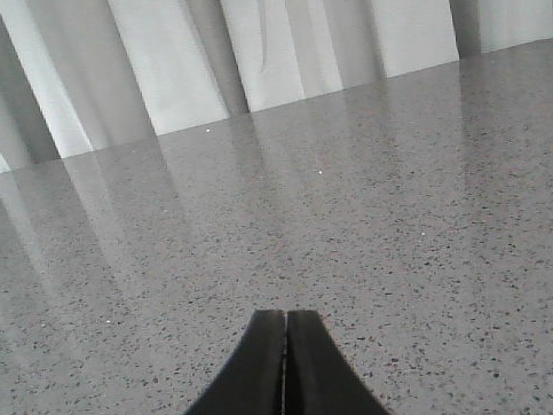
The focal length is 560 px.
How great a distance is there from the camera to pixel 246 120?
0.707 m

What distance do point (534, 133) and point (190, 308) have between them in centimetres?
31.1

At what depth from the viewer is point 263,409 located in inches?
3.19

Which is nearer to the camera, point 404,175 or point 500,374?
point 500,374

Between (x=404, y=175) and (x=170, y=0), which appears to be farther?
(x=170, y=0)

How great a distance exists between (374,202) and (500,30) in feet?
1.388

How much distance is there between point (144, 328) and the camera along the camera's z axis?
0.339m

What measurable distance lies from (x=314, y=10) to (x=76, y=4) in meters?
0.290

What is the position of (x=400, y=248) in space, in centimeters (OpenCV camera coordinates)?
(7.7, 2.5, 34.9)

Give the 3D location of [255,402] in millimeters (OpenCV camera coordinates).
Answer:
(-3, 28, 80)

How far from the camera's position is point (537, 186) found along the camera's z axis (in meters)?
0.379

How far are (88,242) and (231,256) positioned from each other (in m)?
0.153

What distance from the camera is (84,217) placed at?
0.540m

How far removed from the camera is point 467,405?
0.743ft

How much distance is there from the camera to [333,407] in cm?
7.7

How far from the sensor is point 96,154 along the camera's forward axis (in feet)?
2.419

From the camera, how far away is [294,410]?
0.093 m

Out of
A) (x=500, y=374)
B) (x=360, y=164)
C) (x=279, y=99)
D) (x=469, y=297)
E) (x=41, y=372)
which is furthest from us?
(x=279, y=99)

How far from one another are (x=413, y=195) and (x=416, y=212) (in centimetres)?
2.8

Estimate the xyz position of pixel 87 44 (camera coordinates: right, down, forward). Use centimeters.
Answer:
(-23.8, -20.5, 72.2)

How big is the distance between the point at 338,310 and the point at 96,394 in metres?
0.134

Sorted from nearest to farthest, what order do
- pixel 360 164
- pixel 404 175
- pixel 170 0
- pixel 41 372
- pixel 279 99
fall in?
1. pixel 41 372
2. pixel 404 175
3. pixel 360 164
4. pixel 170 0
5. pixel 279 99

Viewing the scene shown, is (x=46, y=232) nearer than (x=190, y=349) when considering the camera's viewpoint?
No
